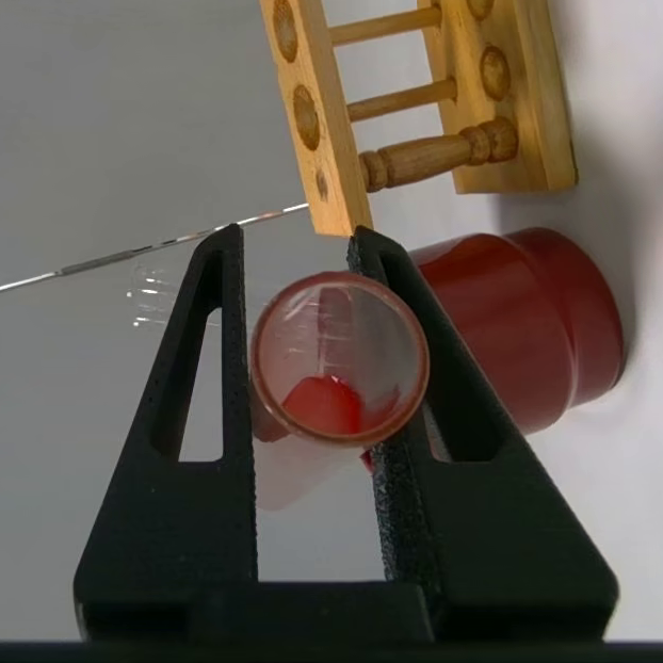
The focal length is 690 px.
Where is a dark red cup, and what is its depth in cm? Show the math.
Location: (518, 283)
Edges: (488, 235), (589, 400)
Span in the image = √((589 − 488)² + (400 − 235)²) = 193 px
True span ≈ 6.9 cm
Depth = focal length × true span ÷ span in the image = 690 × 6.9 ÷ 193 = 24.7 cm
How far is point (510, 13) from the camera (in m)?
0.233
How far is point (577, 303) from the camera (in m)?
0.237
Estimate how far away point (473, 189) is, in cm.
28.4
